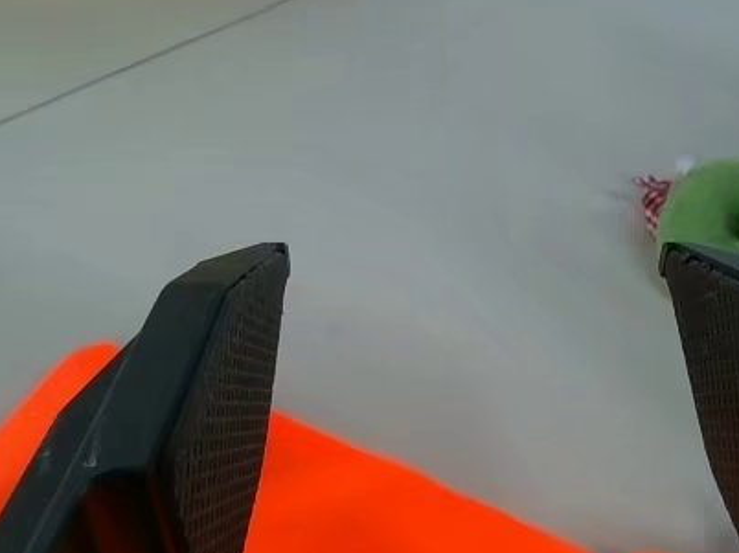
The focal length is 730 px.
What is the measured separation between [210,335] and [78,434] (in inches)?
0.58

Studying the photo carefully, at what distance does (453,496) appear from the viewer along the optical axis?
16.5 centimetres

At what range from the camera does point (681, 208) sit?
0.227 meters

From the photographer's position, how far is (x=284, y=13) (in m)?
0.311

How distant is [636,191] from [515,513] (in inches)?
5.42

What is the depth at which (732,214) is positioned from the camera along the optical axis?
23.3 centimetres

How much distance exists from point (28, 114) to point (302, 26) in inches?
4.62

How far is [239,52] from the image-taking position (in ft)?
0.943

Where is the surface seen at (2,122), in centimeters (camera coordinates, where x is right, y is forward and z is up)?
(-12.1, 24.3, 5.1)

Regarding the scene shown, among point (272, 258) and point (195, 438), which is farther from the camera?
point (272, 258)

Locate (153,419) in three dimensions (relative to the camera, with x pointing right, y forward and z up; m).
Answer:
(-0.018, 0.064, -0.012)

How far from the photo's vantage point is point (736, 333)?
81mm

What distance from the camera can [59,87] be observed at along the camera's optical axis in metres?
0.257

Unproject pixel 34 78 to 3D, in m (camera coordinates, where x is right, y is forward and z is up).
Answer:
(-0.119, 0.259, 0.071)

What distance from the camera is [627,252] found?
0.236 metres

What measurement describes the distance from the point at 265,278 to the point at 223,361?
0.065 ft

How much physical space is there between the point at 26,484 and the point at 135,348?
0.015 metres

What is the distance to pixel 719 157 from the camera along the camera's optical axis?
27.6cm

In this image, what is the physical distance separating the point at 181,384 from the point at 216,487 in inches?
0.46
